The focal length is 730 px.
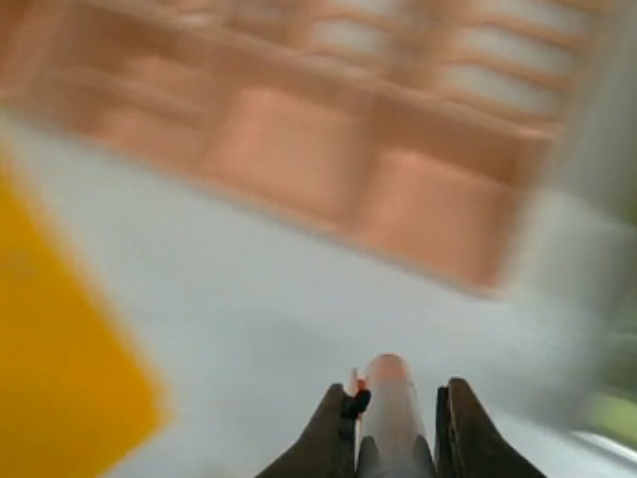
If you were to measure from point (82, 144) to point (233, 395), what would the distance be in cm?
16.6

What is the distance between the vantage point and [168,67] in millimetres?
417

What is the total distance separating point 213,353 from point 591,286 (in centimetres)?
20.0

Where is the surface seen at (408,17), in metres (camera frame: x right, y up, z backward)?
(0.050, 0.121, -0.402)

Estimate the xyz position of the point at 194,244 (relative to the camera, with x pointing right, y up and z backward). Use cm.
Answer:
(-6.7, -0.4, -40.9)

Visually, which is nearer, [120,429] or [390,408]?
[390,408]

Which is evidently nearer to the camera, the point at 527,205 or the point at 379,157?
the point at 527,205

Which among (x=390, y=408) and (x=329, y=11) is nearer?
(x=390, y=408)

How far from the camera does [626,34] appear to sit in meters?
0.37

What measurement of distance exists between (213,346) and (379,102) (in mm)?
162

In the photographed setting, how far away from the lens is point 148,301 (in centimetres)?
40.9

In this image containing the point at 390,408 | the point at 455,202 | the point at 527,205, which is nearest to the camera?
the point at 390,408

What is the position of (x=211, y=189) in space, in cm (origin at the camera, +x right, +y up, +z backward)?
(-5.2, 2.4, -36.9)

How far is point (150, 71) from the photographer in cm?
42.3

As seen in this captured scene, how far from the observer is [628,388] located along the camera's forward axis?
26.7cm

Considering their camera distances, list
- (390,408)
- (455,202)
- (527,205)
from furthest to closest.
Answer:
(455,202)
(527,205)
(390,408)

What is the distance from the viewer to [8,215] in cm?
43.3

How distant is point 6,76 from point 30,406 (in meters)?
0.20

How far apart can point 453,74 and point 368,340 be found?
14.9cm

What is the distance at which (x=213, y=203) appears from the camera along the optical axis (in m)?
0.41

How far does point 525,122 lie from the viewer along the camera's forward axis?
1.225 feet

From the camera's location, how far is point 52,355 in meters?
0.41

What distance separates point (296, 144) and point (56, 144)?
15.8cm
